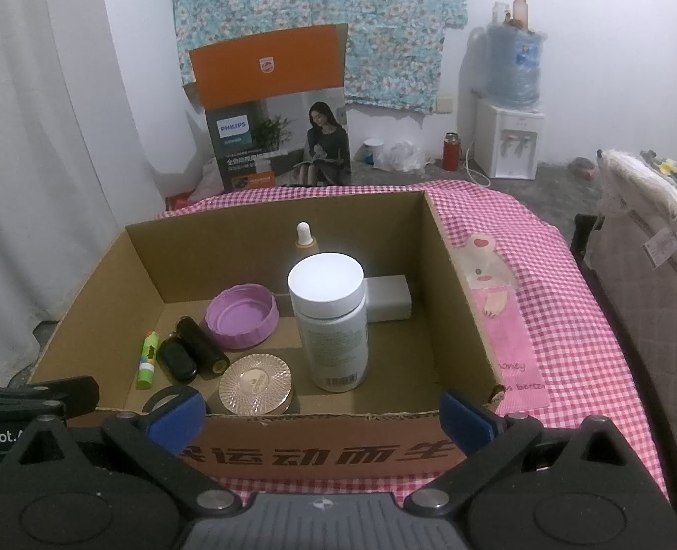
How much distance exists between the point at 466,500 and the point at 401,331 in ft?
0.95

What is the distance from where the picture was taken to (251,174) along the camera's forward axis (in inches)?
45.55

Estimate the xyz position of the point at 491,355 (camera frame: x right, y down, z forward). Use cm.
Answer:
(8.1, 4.2, 17.9)

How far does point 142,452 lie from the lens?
0.06 metres

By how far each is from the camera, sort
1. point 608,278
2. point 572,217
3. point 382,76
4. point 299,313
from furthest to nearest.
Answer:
point 382,76 → point 572,217 → point 608,278 → point 299,313

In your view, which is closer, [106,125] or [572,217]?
[106,125]

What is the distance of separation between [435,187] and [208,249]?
0.38 metres

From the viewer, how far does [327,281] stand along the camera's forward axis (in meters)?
0.24

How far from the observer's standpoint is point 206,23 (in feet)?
4.36

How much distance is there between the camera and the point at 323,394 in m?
0.29

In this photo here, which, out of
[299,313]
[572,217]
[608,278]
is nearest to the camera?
[299,313]

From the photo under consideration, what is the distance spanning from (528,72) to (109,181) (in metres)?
1.82

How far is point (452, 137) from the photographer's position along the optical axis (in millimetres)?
1599

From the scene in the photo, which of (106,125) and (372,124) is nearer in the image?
(106,125)

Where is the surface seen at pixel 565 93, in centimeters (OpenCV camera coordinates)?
(117.2, -96.3, 145.9)

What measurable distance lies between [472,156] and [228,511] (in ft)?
6.24

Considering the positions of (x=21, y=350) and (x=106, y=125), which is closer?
(x=21, y=350)

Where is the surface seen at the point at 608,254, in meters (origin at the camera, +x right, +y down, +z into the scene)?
(0.563, -0.055, 0.610)

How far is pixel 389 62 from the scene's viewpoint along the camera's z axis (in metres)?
1.49

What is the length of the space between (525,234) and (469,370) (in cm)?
30.4

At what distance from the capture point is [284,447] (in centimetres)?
18.7

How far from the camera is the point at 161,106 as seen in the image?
1302mm

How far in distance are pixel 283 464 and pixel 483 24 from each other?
1.86 metres
